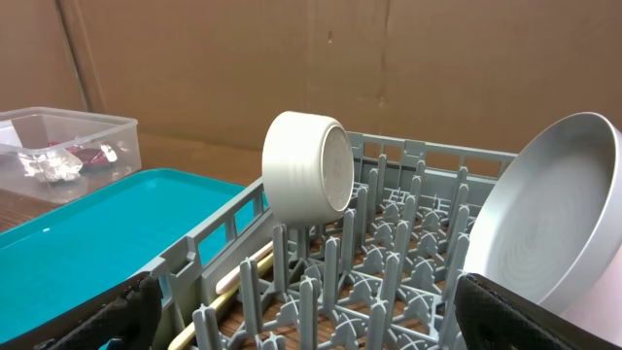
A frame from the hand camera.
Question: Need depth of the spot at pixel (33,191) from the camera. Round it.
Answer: 51 cm

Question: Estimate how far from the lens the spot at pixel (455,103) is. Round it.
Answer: 53 cm

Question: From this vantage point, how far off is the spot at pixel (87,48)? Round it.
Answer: 85 cm

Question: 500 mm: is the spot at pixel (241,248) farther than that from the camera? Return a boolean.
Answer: False

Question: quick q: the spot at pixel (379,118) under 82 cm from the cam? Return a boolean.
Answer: True

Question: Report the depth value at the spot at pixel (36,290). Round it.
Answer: 34 cm

